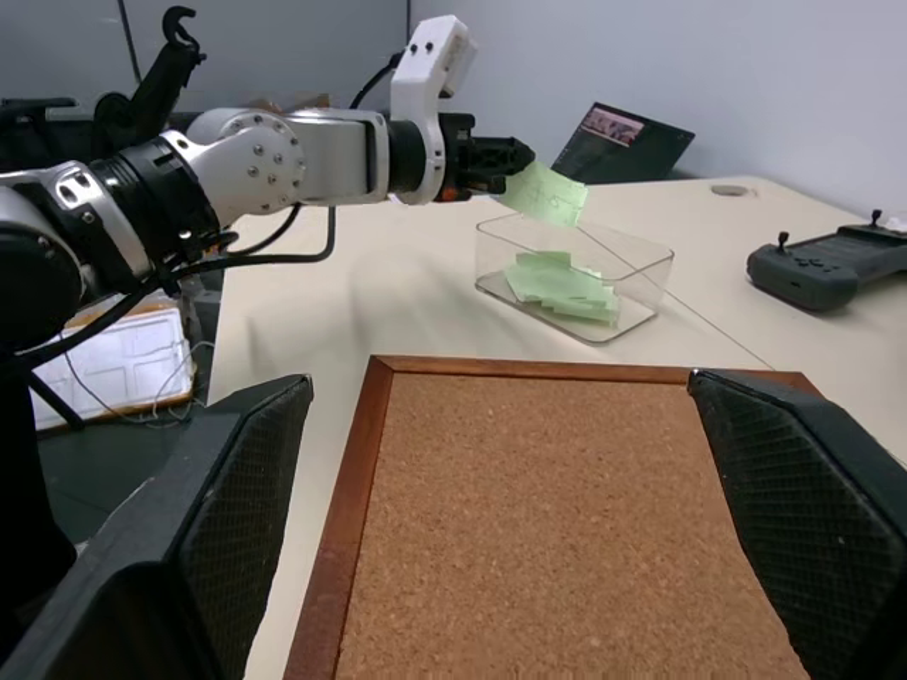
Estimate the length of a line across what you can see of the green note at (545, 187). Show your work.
Actual size ≈ 3.9 cm
Opposite edges: (532, 217), (554, 170)
Size in the image = √((554 - 532)² + (217 - 170)²) = 52 px
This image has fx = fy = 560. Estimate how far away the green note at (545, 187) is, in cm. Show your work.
Depth = focal length · actual size / size in the image = 560 · 3.9 / 52 = 42.0 cm
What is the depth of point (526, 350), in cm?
39.8
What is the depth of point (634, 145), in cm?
106.5
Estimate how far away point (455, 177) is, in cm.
40.1
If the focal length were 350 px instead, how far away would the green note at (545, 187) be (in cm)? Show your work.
Depth = focal length · actual size / size in the image = 350 · 3.9 / 52 = 26.2 cm
